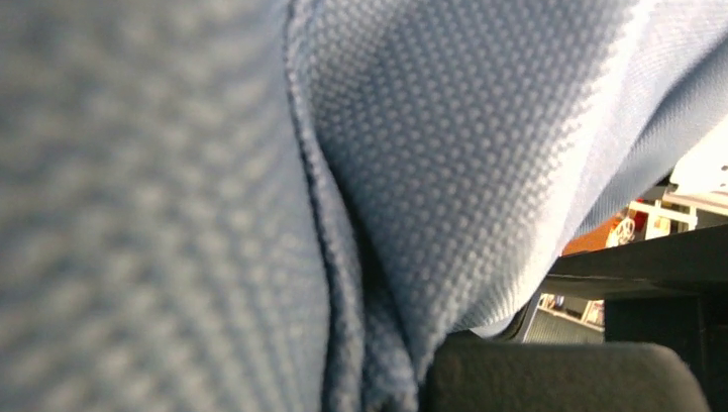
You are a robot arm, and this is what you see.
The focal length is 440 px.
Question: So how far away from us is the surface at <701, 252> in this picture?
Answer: The surface at <701, 252> sits about 14.9 cm away.

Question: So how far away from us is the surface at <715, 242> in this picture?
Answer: The surface at <715, 242> sits about 14.7 cm away.

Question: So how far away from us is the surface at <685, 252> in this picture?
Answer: The surface at <685, 252> sits about 15.3 cm away.

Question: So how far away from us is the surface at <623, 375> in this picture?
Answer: The surface at <623, 375> sits about 3.3 cm away.

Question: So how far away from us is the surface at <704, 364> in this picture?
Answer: The surface at <704, 364> sits about 15.6 cm away.

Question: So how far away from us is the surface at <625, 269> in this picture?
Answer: The surface at <625, 269> sits about 16.2 cm away.

